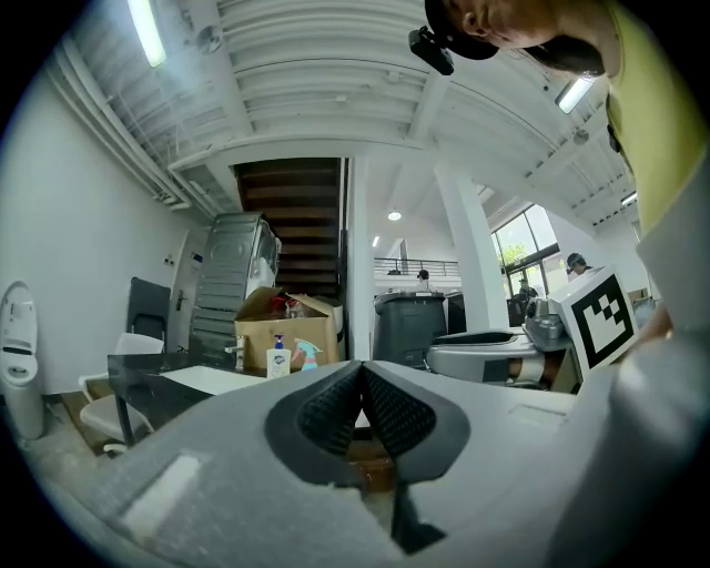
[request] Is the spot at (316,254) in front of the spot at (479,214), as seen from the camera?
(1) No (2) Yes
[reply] 1
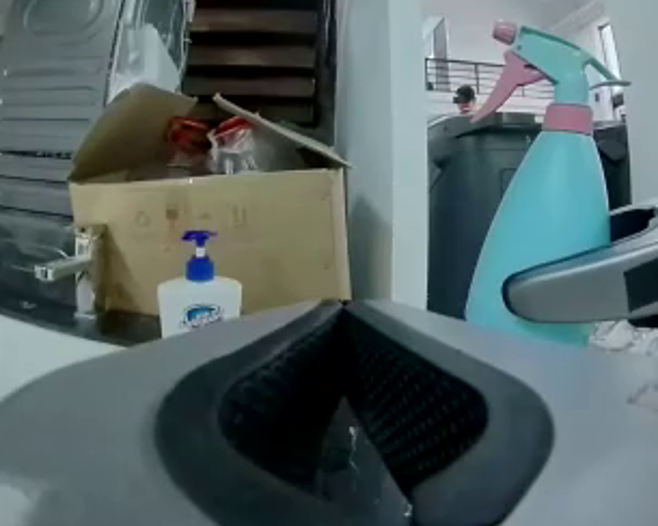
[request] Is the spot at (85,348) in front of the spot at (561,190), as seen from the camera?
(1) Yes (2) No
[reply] 2
